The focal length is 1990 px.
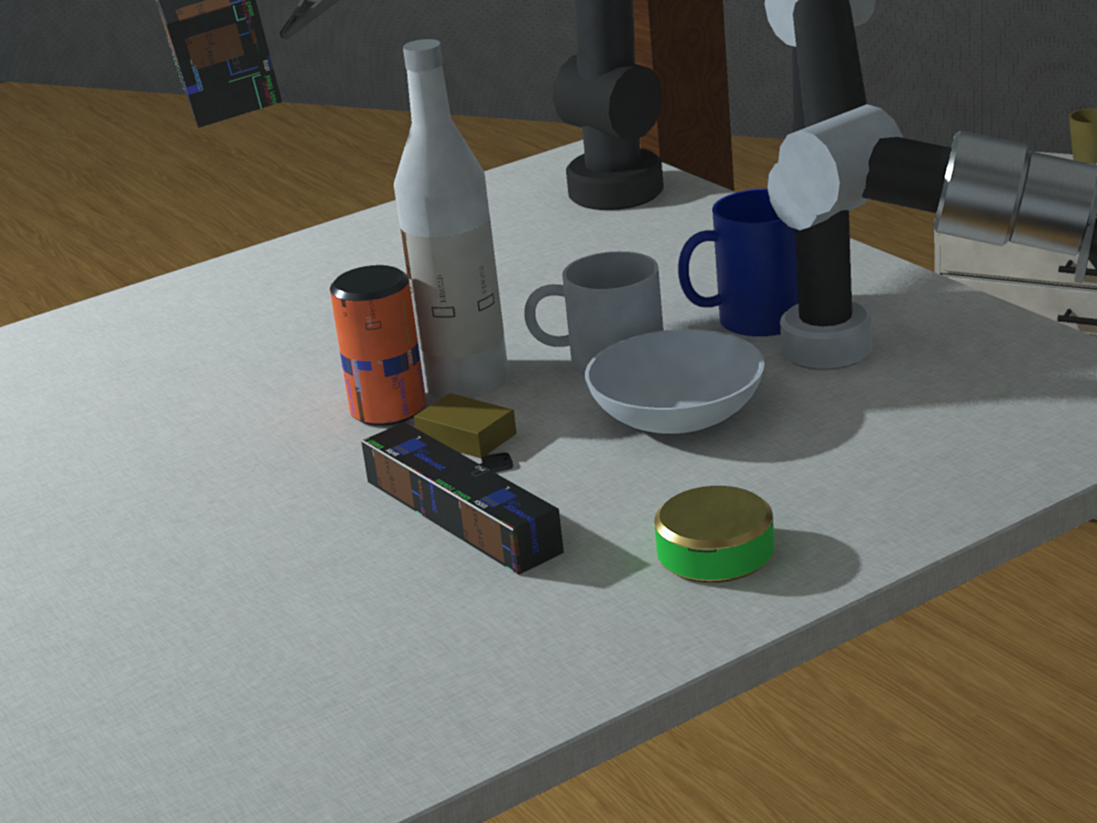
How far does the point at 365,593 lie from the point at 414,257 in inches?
13.29

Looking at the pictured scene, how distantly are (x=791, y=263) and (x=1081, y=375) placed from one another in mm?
265

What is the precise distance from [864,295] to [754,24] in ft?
9.828

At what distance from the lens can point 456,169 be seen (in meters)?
1.621

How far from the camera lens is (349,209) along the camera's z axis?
465.6cm

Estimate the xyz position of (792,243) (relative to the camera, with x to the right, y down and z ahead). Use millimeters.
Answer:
(211, -145, 1721)

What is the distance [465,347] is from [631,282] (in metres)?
0.168

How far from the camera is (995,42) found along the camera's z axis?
443.8 cm

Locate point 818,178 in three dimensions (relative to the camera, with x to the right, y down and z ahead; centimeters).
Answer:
(18.1, -15.6, 133.6)

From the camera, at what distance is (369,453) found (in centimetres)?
156.5

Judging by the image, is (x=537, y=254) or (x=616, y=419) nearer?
(x=616, y=419)

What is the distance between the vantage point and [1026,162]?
1.313 m

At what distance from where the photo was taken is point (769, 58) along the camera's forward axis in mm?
4708

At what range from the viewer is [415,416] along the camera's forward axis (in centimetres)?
163.2

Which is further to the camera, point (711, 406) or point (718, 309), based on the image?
point (718, 309)

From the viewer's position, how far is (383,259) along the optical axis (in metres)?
1.998

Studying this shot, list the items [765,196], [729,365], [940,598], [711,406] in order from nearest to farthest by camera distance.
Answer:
[711,406] → [729,365] → [765,196] → [940,598]

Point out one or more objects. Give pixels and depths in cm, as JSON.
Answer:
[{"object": "can", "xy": [378, 345], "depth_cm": 163.5}, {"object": "bowl", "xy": [675, 379], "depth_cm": 167.6}]
